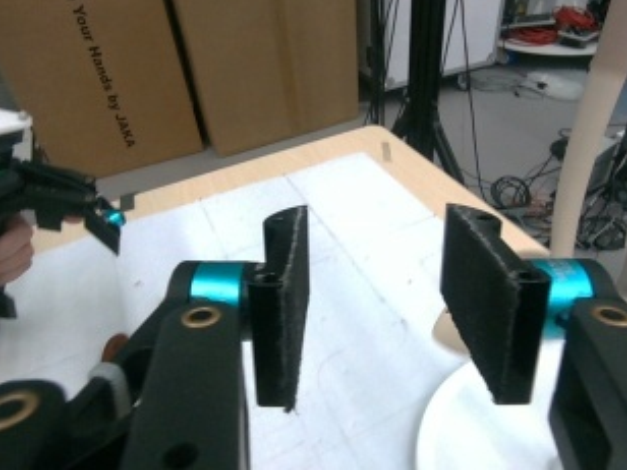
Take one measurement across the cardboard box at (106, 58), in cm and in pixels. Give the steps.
Real size ~ 60.2 cm
Edges: (10, 84), (173, 41)
Size in pixels = sqrt((173 - 10)**2 + (84 - 41)**2) = 169 px
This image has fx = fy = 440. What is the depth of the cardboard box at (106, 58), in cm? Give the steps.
Distance from the camera = focal length * real size / size in pixels = 440 * 60.2 / 169 = 156.7 cm
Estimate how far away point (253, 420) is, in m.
0.368
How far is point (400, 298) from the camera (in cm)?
46.0
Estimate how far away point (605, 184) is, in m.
1.579
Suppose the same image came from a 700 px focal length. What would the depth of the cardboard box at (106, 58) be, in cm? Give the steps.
Distance from the camera = focal length * real size / size in pixels = 700 * 60.2 / 169 = 249.3 cm
